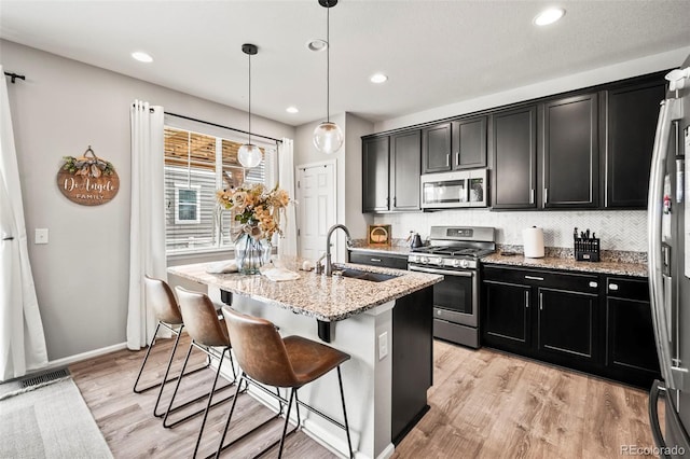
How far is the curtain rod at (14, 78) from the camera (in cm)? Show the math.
Opposite edges: (4, 74), (25, 78)
Real size ≈ 17.7 cm
Size in pixels = √((25 − 4)² + (78 − 74)²) = 21 px
Focal length ≈ 320 px
Depth = focal length × real size / size in pixels = 320 × 17.7 / 21 = 269.7 cm
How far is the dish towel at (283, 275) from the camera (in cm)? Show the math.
Opposite edges: (261, 274), (299, 274)
Real size ≈ 26.3 cm
Size in pixels = 299 − 261 = 38 px
Depth = focal length × real size / size in pixels = 320 × 26.3 / 38 = 221.5 cm
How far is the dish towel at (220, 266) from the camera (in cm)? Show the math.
Opposite edges: (206, 269), (237, 266)
Real size ≈ 23.9 cm
Size in pixels = √((237 − 206)² + (269 − 266)²) = 31 px
Depth = focal length × real size / size in pixels = 320 × 23.9 / 31 = 246.7 cm
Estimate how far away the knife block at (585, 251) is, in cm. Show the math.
Opposite edges: (573, 250), (600, 250)
Real size ≈ 24.8 cm
Size in pixels = 600 − 573 = 27 px
Depth = focal length × real size / size in pixels = 320 × 24.8 / 27 = 293.9 cm
